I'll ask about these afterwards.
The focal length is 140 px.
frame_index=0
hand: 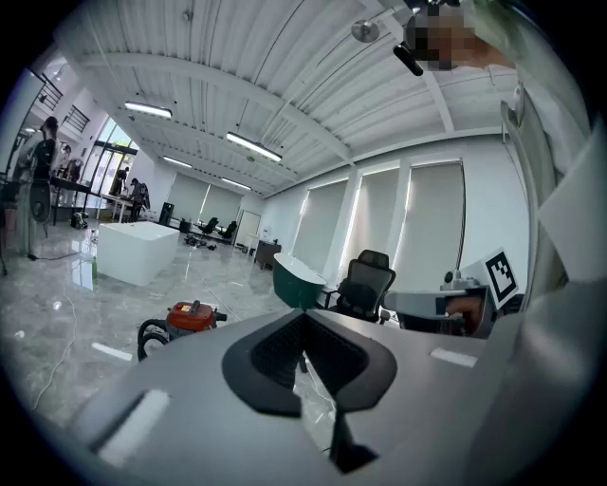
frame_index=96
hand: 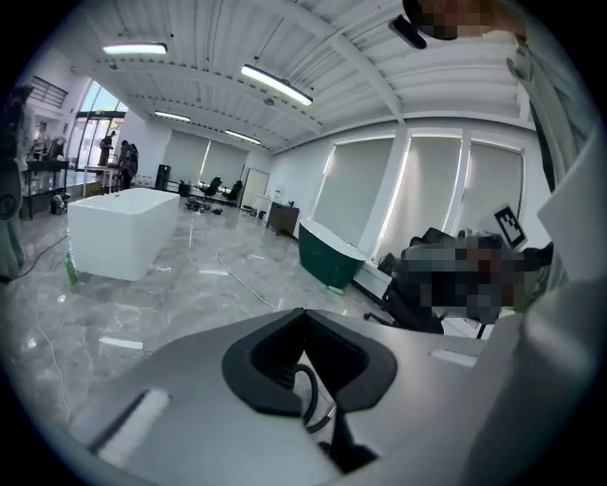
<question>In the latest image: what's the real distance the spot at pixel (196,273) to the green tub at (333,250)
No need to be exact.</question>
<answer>Around 1.5m, point to point.</answer>
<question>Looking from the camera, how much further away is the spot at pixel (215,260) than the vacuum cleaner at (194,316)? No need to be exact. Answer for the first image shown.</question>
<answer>Roughly 2.6m farther from the camera.</answer>
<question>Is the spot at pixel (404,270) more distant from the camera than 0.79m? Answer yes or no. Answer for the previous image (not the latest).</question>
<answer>yes</answer>
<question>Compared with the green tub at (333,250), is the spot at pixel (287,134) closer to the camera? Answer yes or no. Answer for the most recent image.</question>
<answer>no</answer>
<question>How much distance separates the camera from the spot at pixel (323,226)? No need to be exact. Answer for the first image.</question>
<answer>3.2m.</answer>
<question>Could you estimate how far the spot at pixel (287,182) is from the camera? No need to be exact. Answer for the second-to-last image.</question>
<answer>Roughly 4.7m from the viewpoint.</answer>
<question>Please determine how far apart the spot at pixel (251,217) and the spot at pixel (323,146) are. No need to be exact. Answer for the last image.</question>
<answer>Roughly 3.3m in a straight line.</answer>
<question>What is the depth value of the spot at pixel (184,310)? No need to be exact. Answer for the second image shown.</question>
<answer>Maybe 0.8m.</answer>
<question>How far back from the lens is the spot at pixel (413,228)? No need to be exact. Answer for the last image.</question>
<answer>Depth: 1.7m.</answer>
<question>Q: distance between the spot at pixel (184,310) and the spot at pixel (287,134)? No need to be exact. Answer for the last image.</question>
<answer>5.1m or so.</answer>
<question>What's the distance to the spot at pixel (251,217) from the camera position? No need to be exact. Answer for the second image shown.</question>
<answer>That's 5.0m.</answer>
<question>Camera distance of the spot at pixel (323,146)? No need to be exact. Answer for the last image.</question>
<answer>3.3m.</answer>
